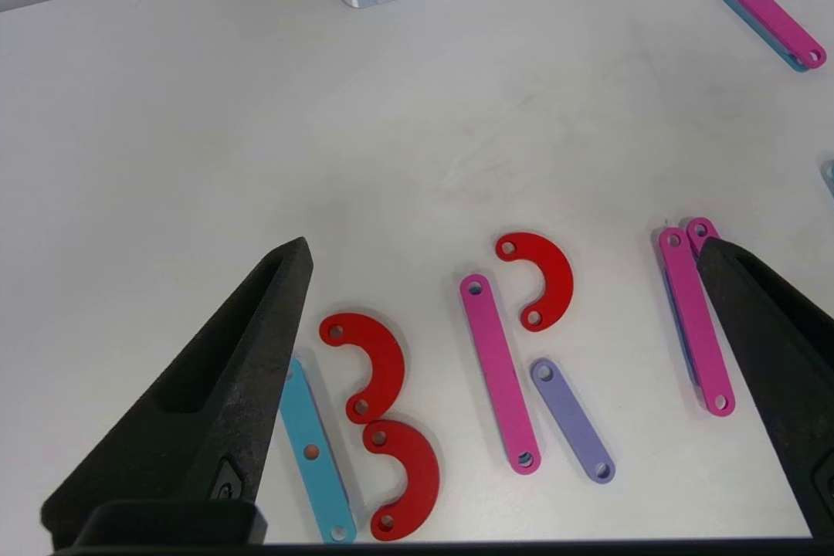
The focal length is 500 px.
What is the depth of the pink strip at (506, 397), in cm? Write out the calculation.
Real size ≈ 13.2 cm
Edge pixels: (471, 275), (528, 473)
Size in the image = √((528 - 471)² + (473 - 275)²) = 206 px
Distance = focal length · real size / size in the image = 500 · 13.2 / 206 = 32.0 cm
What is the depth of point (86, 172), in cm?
33.3
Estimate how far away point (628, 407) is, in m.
0.33
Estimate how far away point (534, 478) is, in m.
0.32
